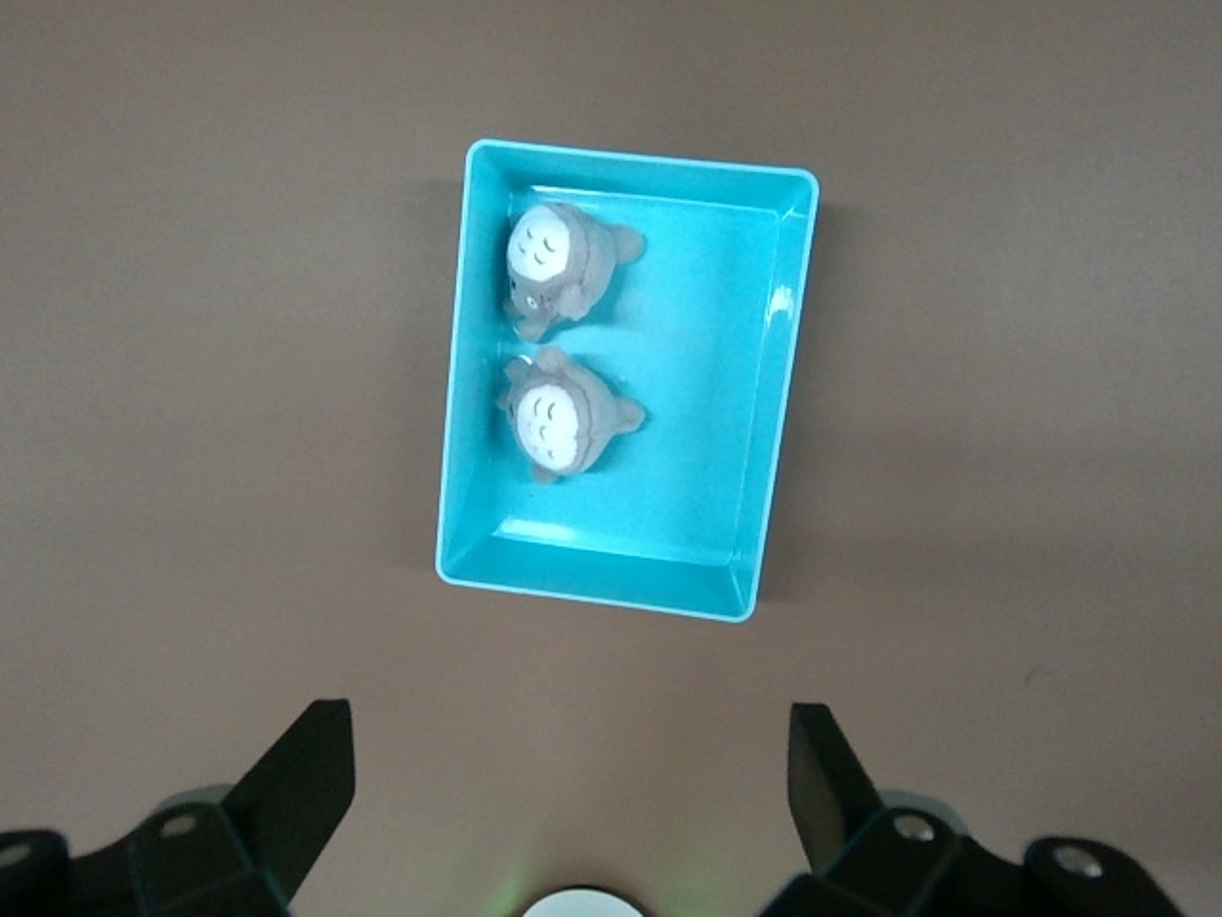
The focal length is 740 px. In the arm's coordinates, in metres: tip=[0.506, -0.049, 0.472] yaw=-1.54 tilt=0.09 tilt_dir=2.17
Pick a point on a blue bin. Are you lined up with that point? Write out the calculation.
Blue bin: pixel (781, 383)
Going straight down, the gripper lands at: (647, 463)
Gap right in the picture ≈ 0.098 m
Gap up in the picture ≈ 0.070 m
Picture right, in the arm's axes = (cos(yaw), sin(yaw)) = (cos(-1.54), sin(-1.54)) = (0.031, -1.000)
Picture up, in the arm's axes = (-sin(yaw), cos(yaw)) = (1.000, 0.031)
Move = gap right × picture right + gap up × picture up = 0.098 × (0.031, -1.000) + 0.070 × (1.000, 0.031) = (0.073, -0.096) m
Target = tip + move = (0.506, -0.049) + (0.073, -0.096) = (0.579, -0.145) m
Length of the move = √(0.073² + (-0.096)²) = 0.121 m
Lined up (within 0.02 m)? 0.121 ≥ 0.02, so no
